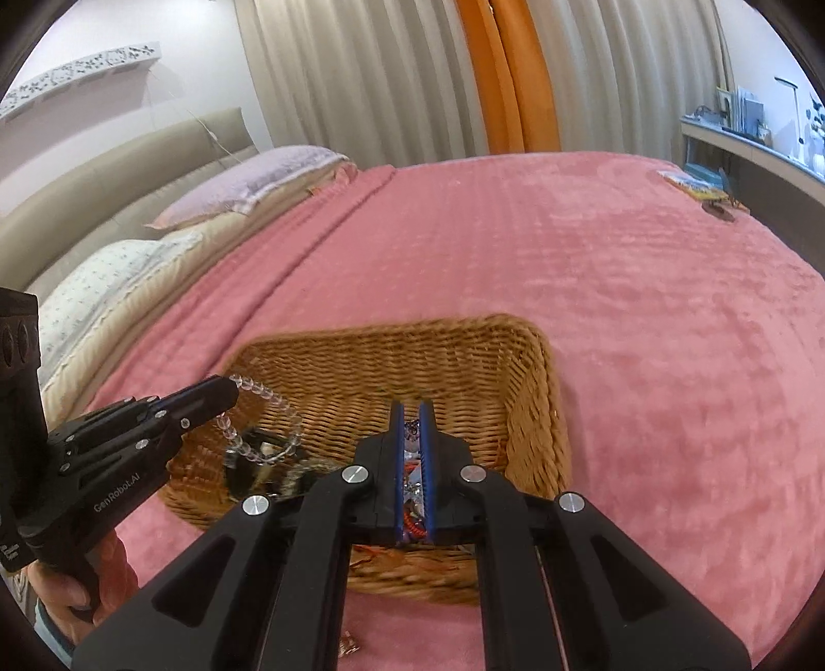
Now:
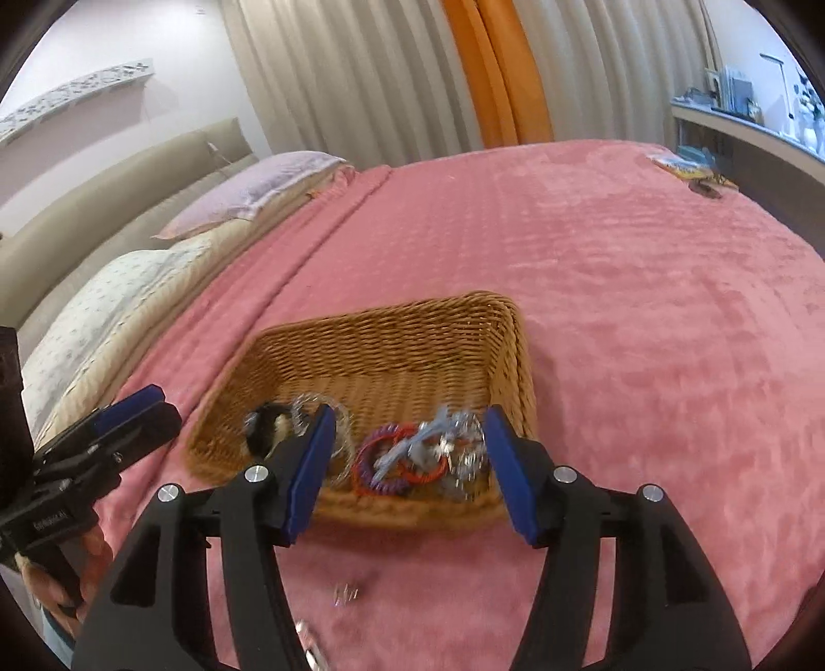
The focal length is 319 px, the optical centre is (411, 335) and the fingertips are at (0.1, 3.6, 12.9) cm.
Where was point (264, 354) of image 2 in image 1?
[251, 366]
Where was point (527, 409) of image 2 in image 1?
[562, 462]
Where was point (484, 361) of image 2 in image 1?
[501, 392]
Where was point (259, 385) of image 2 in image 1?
[244, 401]
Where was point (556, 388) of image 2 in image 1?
[578, 425]
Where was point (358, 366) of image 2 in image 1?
[356, 389]
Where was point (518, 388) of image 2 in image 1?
[551, 435]
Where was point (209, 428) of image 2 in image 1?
[189, 448]
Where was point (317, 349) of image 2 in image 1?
[310, 365]
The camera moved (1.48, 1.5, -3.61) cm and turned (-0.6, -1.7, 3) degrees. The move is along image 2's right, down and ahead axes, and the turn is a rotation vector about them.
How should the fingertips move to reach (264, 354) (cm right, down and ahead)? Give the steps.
In image 1: (251, 366)
Lens distortion: too large to triangulate
Estimated depth: about 33.3 cm
Right of the camera: about -16.7 cm
Down from the camera: about 2.1 cm
Offset = (right, down, depth) - fingertips = (-16.7, 2.1, 33.3) - (0.1, 3.6, 12.9) = (-16.8, -1.5, 20.4) cm
Between the fingers? no
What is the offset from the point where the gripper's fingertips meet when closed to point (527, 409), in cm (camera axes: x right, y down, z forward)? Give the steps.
In image 1: (562, 462)
Lens distortion: too large to triangulate
Estimated depth: about 16.8 cm
Right of the camera: about 6.5 cm
Down from the camera: about 4.1 cm
Offset = (right, down, depth) - fingertips = (6.5, 4.1, 16.8) - (0.1, 3.6, 12.9) = (6.4, 0.5, 3.9) cm
Between the fingers? no
